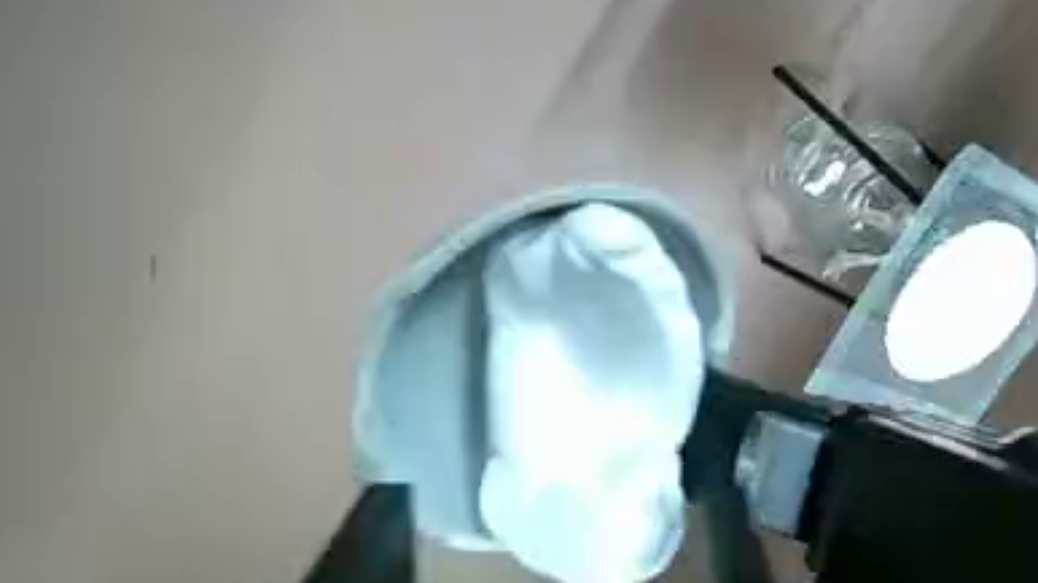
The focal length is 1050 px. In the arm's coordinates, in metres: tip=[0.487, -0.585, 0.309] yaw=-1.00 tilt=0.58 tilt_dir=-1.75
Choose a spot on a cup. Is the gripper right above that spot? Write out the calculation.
Cup: pixel (410, 321)
Going straight down, the gripper lands at: (485, 404)
Offset right in the image ≈ -0.008 m
Offset up in the image ≈ 0.010 m
Image right, in the arm's axes = (cos(yaw), sin(yaw)) = (cos(-1.00), sin(-1.00)) = (0.540, -0.841)
Image up, in the arm's axes = (-sin(yaw), cos(yaw)) = (0.841, 0.540)
Move = offset right * image right + offset up * image up = -0.008 * (0.540, -0.841) + 0.010 * (0.841, 0.540) = (0.004, 0.012) m
New position = tip + move = (0.487, -0.585) + (0.004, 0.012) = (0.491, -0.573) m
Distance to move = sqrt(0.004^2 + 0.012^2) = 0.013 m
Lined up (within 0.02 m)? 0.013 < 0.02, so yes
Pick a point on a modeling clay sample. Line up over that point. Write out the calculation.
Modeling clay sample: pixel (587, 390)
Going straight down, the gripper lands at: (485, 404)
Offset right in the image ≈ 0.015 m
Offset up in the image ≈ 0.006 m
Image right, in the arm's axes = (cos(yaw), sin(yaw)) = (cos(-1.00), sin(-1.00)) = (0.540, -0.841)
Image up, in the arm's axes = (-sin(yaw), cos(yaw)) = (0.841, 0.540)
Move = offset right * image right + offset up * image up = 0.015 * (0.540, -0.841) + 0.006 * (0.841, 0.540) = (0.013, -0.009) m
New position = tip + move = (0.487, -0.585) + (0.013, -0.009) = (0.500, -0.594) m
Distance to move = sqrt(0.013^2 + (-0.009)^2) = 0.016 m
Lined up before the move (within 0.02 m)? 0.016 < 0.02, so yes
